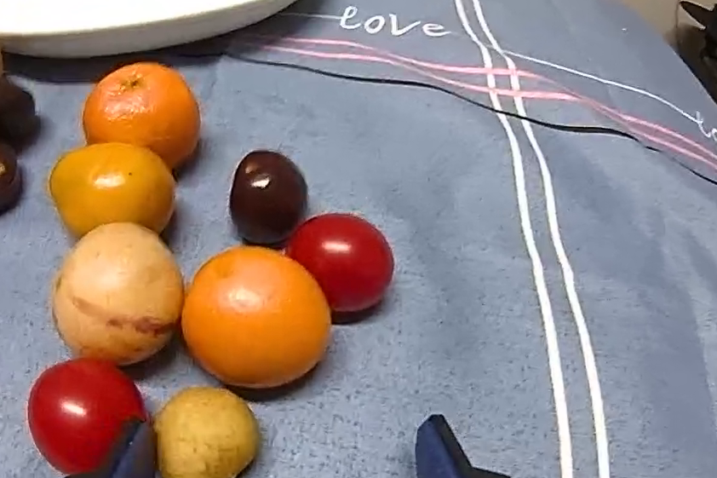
Prompt: If you set the orange fruit seen at <254, 316> next to the small tan round fruit seen at <207, 431> on a table, which would be smaller?
Response: the small tan round fruit

Prompt: left or right: which way does the red fruit seen at <79, 408> go to reach the orange fruit seen at <254, 316>?
Response: right

Prompt: hey, quick one: which side does the small tan round fruit seen at <207, 431> need to scoot toward to be centred horizontally in the picture?
Response: right

Prompt: In the image, going from the orange fruit seen at <254, 316> to the red fruit seen at <79, 408>, is the direction up or down?
Response: down

Prompt: To reach the small tan round fruit seen at <207, 431> in this image, which way should the orange fruit seen at <254, 316> go vertically?
Response: down

